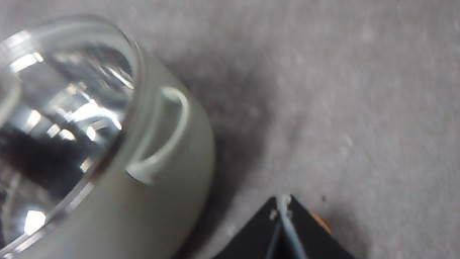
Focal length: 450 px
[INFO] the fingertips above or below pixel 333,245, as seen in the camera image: Above.
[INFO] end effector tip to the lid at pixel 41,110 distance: 14.9 in.
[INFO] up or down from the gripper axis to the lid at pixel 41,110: Down.
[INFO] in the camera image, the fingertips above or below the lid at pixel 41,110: Below.
